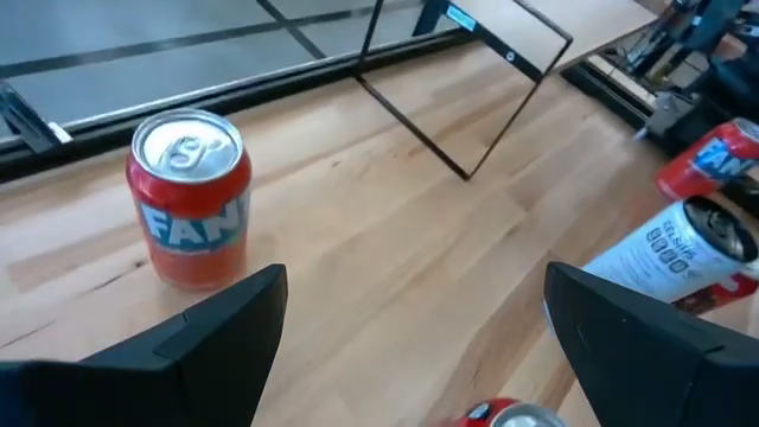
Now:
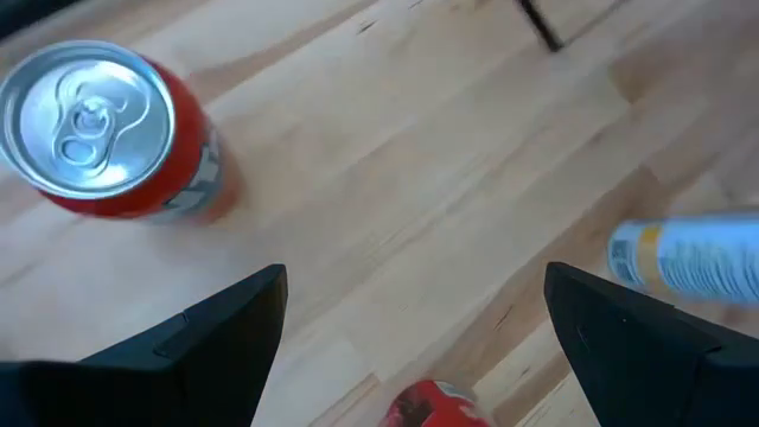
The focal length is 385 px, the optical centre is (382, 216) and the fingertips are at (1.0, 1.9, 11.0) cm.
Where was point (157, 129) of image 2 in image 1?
[229, 154]
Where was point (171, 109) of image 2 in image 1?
[240, 147]
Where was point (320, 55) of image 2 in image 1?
[305, 178]
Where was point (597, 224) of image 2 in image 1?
[528, 296]
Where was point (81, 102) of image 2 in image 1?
[188, 136]
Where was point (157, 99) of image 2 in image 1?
[232, 141]
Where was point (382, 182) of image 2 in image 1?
[356, 261]
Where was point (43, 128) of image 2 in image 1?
[160, 145]
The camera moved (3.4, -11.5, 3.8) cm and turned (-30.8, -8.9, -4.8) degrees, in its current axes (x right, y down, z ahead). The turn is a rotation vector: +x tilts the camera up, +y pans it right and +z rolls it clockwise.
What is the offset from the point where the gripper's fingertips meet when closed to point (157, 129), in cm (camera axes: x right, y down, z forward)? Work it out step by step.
In image 1: (229, 154)
Lens distortion: small
With the camera's turn undone = (229, 154) rotated by (30.8, 8.9, 4.8) degrees = (280, -110)
Disparity in y = -110 - 129 = -239 px
Pixels from centre = -110 - 216 = -326 px
Depth = (focal length × move down - pixels from centre × move ahead) / disparity = (385 × (-11.5) - (-326) × 3.8) / (-239) = (-4427.5 - (-1238.8)) / (-239) = -3188.7 / (-239) = 13.3 cm
Right of the camera = (x - centre x) × depth / focal length = (157 - 382) × 13.3 / 385 = -7.8 cm
Down from the camera = (y - centre y) × depth / focal length = (129 - 216) × 13.3 / 385 = -3.0 cm
Offset = (right, down, depth) - fingertips = (-7.8, -3.0, 13.3) - (1.0, 1.9, 11.0) = (-8.8, -4.9, 2.3) cm
Between the fingers? no
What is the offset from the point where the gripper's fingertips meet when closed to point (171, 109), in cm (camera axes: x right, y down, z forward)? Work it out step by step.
In image 1: (240, 147)
Lens distortion: small
With the camera's turn undone = (240, 147) rotated by (30.8, 8.9, 4.8) degrees = (292, -121)
Disparity in y = -121 - 109 = -230 px
Pixels from centre = -121 - 216 = -337 px
Depth = (focal length × move down - pixels from centre × move ahead) / disparity = (385 × (-11.5) - (-337) × 3.8) / (-230) = (-4427.5 - (-1280.6)) / (-230) = -3146.9 / (-230) = 13.7 cm
Right of the camera = (x - centre x) × depth / focal length = (171 - 382) × 13.7 / 385 = -7.5 cm
Down from the camera = (y - centre y) × depth / focal length = (109 - 216) × 13.7 / 385 = -3.8 cm
Offset = (right, down, depth) - fingertips = (-7.5, -3.8, 13.7) - (1.0, 1.9, 11.0) = (-8.5, -5.7, 2.7) cm
Between the fingers? no
